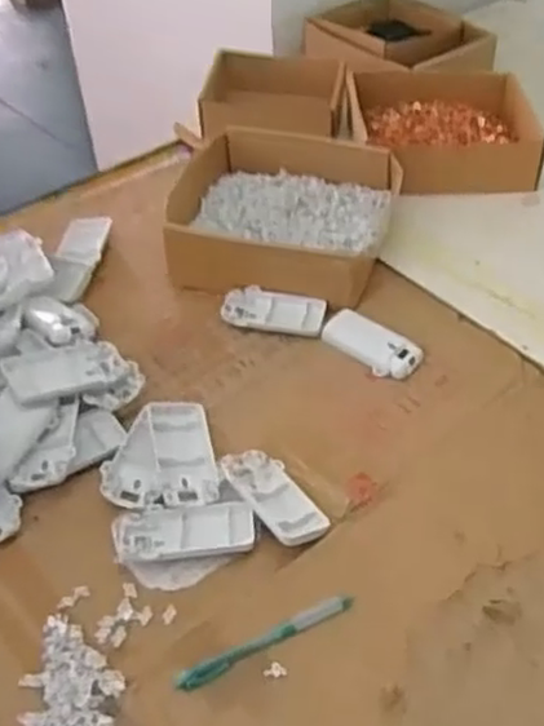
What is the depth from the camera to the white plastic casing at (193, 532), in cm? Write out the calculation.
Edges: (112, 537), (255, 527)
Actual size parallel to the image plane ≈ 10.7 cm
Size in the image = √((255 - 112)² + (537 - 527)²) = 143 px
Focal length ≈ 840 px
Depth = focal length · actual size / size in the image = 840 · 10.7 / 143 = 62.9 cm
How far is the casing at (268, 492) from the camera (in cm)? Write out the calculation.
Edges: (239, 453), (312, 541)
Actual size parallel to the image plane ≈ 8.8 cm
Size in the image = √((312 - 239)² + (541 - 453)²) = 114 px
Depth = focal length · actual size / size in the image = 840 · 8.8 / 114 = 64.8 cm
